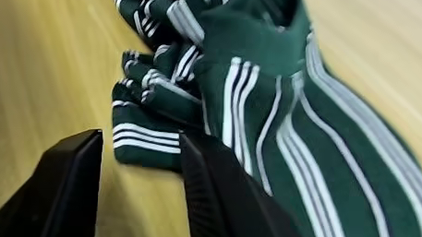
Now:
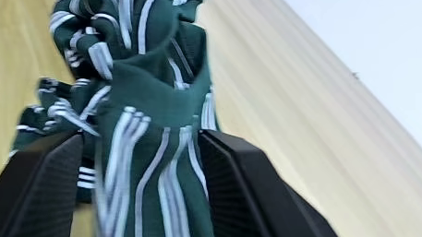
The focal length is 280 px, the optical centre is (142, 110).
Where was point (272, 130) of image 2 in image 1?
[379, 67]
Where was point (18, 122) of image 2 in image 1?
[113, 98]
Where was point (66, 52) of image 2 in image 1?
[139, 21]
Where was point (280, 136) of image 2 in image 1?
[390, 71]
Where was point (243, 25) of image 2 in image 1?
out of view
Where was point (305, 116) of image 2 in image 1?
[415, 45]
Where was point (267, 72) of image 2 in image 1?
[357, 2]
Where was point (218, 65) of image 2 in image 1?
hidden
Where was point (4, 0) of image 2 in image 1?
out of view
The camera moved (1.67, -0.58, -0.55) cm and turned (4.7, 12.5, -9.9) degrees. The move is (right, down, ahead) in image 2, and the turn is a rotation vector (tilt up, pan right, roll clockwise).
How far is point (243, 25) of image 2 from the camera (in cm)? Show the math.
Match in image 1: out of view, so can't triangulate
Depth by eye: about 47.5 cm
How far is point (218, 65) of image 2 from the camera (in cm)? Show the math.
Match in image 1: hidden, so can't triangulate
Depth by eye: about 32.3 cm
